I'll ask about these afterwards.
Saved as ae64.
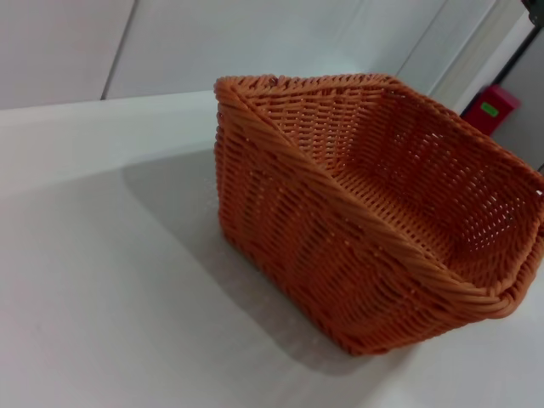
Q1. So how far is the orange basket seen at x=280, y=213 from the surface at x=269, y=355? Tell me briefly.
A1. The distance is about 7.5 centimetres.

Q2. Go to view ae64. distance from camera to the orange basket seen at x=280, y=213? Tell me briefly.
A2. The orange basket seen at x=280, y=213 sits about 28.2 centimetres away.

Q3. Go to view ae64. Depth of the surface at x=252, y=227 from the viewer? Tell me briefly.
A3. The camera is 30.5 centimetres from the surface at x=252, y=227.

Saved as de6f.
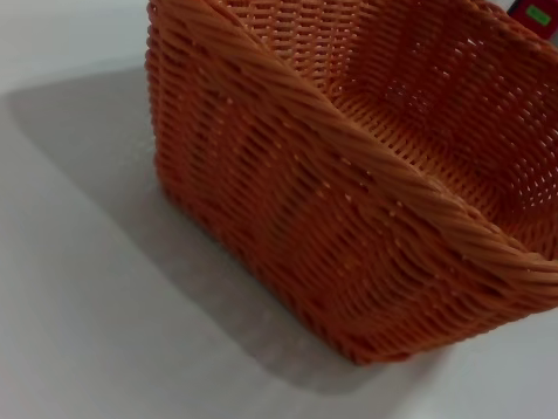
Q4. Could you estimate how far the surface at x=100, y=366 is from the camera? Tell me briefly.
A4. I'd estimate 22.6 centimetres.

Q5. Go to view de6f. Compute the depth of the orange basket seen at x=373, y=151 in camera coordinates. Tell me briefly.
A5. That's 21.5 centimetres.

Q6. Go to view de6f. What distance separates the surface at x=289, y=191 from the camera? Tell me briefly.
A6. Maybe 24.9 centimetres.

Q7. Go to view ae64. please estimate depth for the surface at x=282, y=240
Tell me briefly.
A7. 29.0 centimetres or so.

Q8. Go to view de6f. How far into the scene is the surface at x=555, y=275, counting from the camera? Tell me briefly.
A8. Roughly 20.7 centimetres from the viewpoint.

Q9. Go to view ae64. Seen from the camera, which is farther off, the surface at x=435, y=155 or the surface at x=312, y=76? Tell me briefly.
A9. The surface at x=312, y=76 is more distant.

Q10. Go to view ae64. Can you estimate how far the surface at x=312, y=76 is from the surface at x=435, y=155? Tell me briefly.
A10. ~23.9 centimetres

